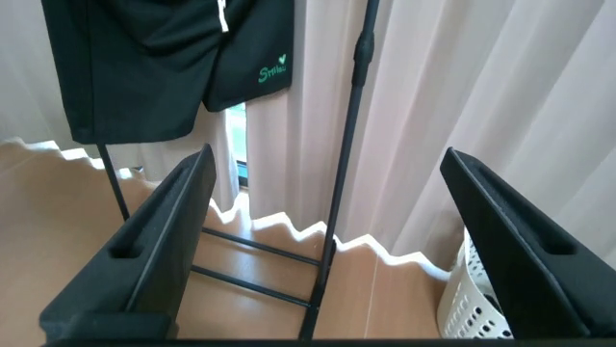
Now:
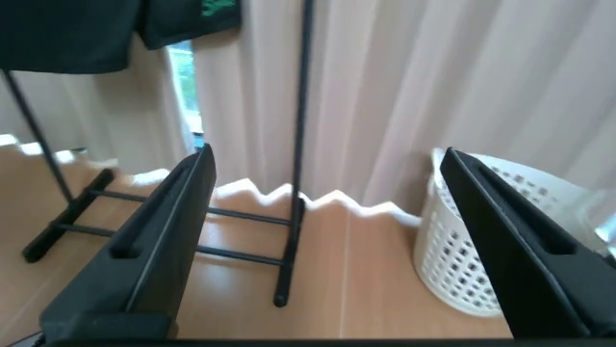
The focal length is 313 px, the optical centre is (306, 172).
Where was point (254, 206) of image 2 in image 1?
[287, 242]
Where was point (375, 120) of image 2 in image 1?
[412, 180]
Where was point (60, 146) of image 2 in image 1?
[122, 164]
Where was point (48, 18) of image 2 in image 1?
[134, 98]
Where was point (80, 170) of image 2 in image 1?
[136, 186]
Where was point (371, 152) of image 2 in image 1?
[404, 207]
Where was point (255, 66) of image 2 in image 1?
[302, 123]
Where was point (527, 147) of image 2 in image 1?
[568, 224]
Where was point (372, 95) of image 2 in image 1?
[411, 157]
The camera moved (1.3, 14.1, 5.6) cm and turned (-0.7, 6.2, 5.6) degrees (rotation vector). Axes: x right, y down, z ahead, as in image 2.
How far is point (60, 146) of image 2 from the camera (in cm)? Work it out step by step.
Same point in image 1: (122, 164)
Lens distortion: small
Without the rotation = (122, 164) rotated by (0.7, -6.2, -5.6) degrees = (73, 181)
Disparity in y = 181 - 146 = 35 px
Pixels from centre = 181 - 172 = 9 px
Depth = (focal length * move down - pixels from centre * move ahead) / disparity = (313 * 14.1 - 9 * 5.6) / 35 = (4413.3 - 50.4) / 35 = 4362.9 / 35 = 124.7 cm
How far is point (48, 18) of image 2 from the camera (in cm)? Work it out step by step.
Same point in image 1: (134, 98)
Lens distortion: small
Without the rotation = (134, 98) rotated by (0.7, -6.2, -5.6) degrees = (79, 109)
Disparity in y = 109 - 18 = 91 px
Pixels from centre = 109 - 172 = -63 px
Depth = (focal length * move down - pixels from centre * move ahead) / disparity = (313 * 14.1 - (-63) * 5.6) / 91 = (4413.3 - (-352.8)) / 91 = 4766.1 / 91 = 52.4 cm
